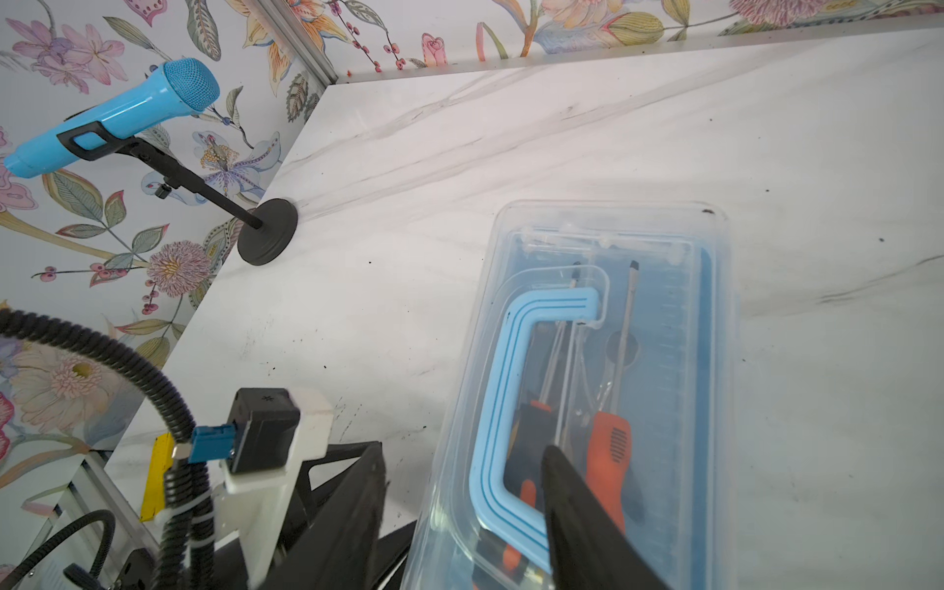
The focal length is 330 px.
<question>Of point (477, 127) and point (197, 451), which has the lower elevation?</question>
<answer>point (477, 127)</answer>
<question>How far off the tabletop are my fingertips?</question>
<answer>0.216 m</answer>
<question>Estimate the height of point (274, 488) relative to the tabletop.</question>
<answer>0.158 m</answer>
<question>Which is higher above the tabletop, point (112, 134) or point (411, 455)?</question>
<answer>point (112, 134)</answer>
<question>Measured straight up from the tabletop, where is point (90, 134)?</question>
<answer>0.224 m</answer>
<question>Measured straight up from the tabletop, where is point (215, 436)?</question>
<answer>0.193 m</answer>
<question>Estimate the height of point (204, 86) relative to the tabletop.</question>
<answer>0.197 m</answer>
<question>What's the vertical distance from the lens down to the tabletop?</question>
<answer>0.315 m</answer>
